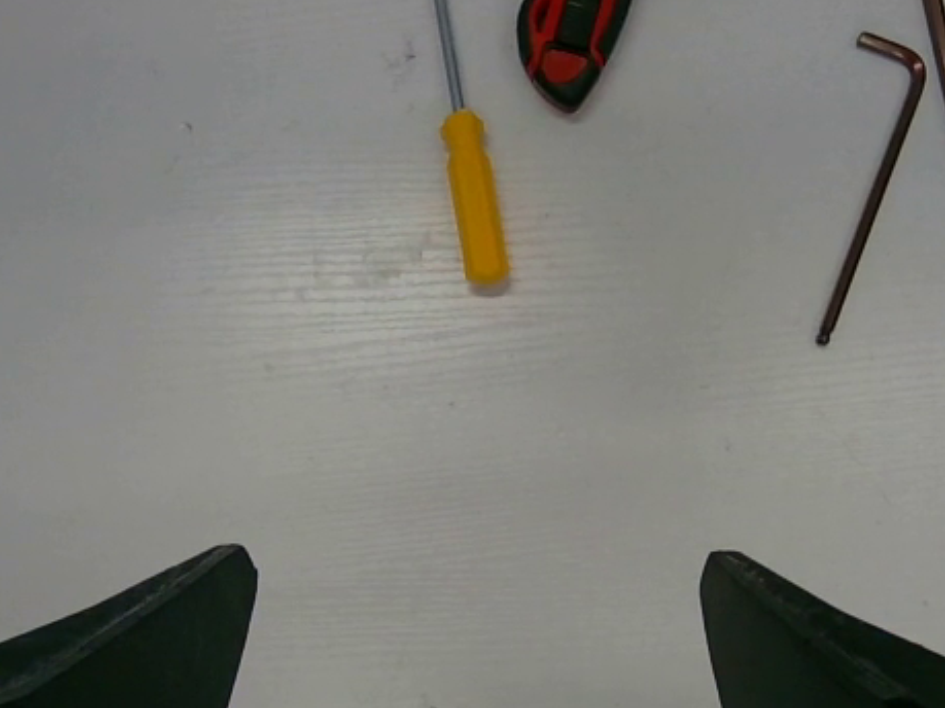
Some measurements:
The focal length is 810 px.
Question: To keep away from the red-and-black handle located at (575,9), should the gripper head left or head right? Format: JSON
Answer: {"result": "left"}

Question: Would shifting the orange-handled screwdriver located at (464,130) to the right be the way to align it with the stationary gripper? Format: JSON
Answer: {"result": true}

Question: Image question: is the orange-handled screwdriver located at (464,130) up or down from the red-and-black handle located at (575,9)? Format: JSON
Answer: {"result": "down"}

